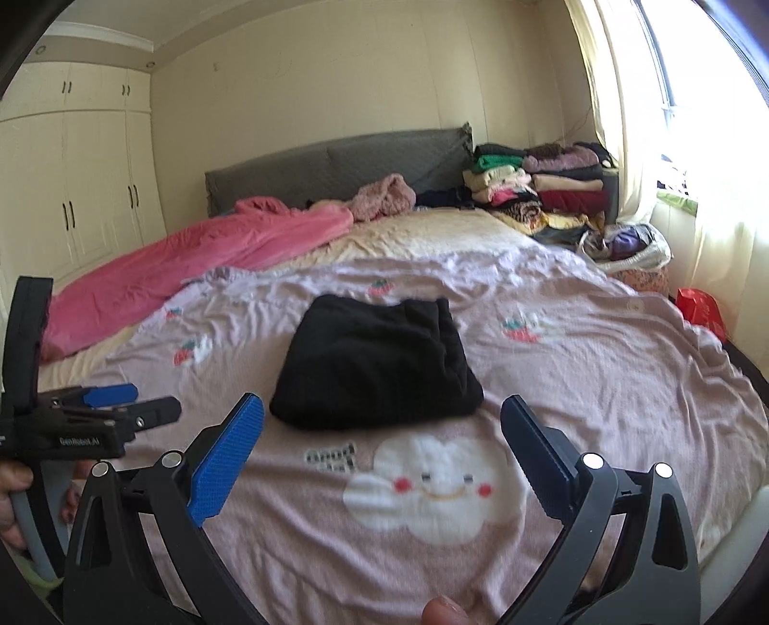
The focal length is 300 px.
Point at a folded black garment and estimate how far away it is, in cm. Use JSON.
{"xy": [379, 365], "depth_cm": 27.6}
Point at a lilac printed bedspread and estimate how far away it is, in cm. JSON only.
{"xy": [600, 365], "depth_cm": 28.7}
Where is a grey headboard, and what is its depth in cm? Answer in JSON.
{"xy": [336, 163], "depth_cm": 196.5}
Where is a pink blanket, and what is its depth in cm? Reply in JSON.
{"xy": [192, 268], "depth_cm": 84.7}
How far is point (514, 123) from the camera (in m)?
1.922
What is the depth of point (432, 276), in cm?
56.0
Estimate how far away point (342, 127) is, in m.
2.008
